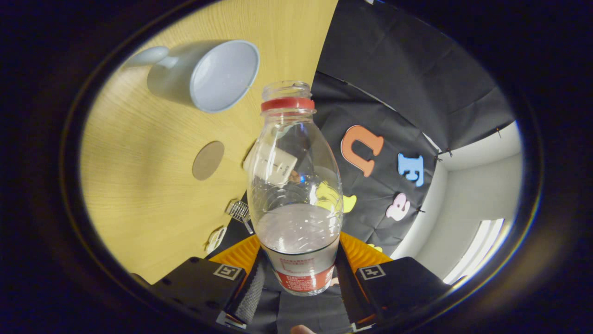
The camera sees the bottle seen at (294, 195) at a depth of 8.4 centimeters.
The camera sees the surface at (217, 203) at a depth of 49.4 centimeters.
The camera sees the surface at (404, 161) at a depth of 104.1 centimeters.
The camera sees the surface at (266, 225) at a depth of 8.9 centimeters.
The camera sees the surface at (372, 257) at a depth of 8.2 centimeters.
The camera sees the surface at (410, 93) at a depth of 70.7 centimeters.
